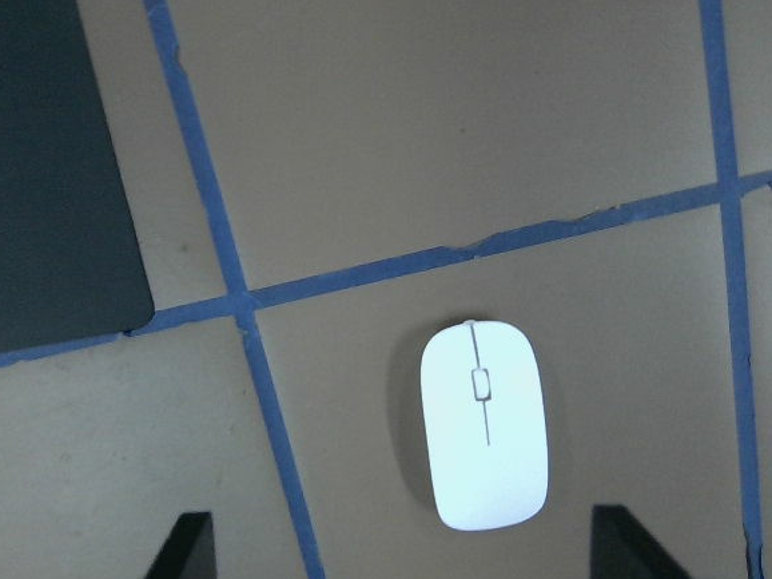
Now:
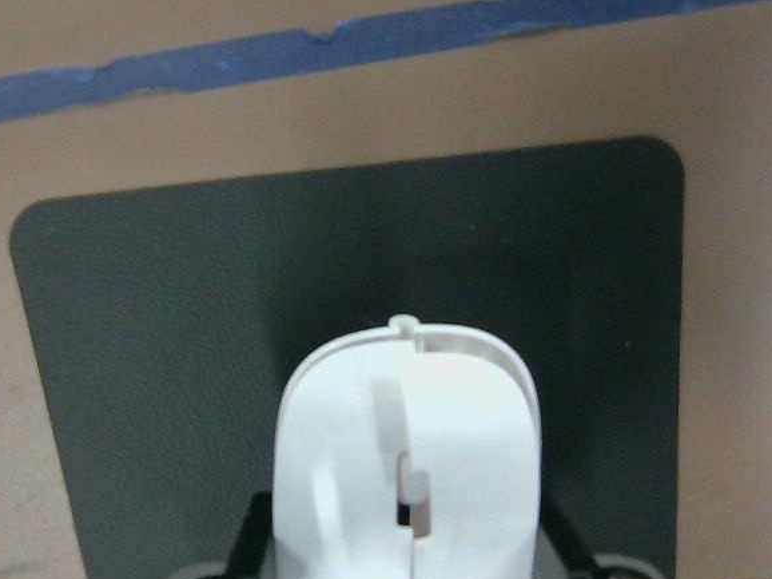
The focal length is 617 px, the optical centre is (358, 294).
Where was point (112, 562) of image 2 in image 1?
out of view
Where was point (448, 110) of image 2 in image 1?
out of view
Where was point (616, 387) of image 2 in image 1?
[38, 19]
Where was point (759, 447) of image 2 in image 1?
[141, 56]
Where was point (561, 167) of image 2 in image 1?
out of view
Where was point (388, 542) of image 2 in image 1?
out of view
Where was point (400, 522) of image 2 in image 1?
out of view
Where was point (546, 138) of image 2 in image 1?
out of view
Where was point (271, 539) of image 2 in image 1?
on the gripper
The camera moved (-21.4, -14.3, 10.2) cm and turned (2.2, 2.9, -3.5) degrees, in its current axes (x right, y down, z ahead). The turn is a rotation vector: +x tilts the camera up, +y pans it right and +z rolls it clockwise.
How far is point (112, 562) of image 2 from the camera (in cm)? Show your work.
Match in image 1: out of view, so can't triangulate
Estimated depth ≈ 16.8 cm
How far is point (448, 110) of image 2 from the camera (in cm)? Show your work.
Match in image 1: out of view, so can't triangulate
Estimated depth ≈ 14.6 cm
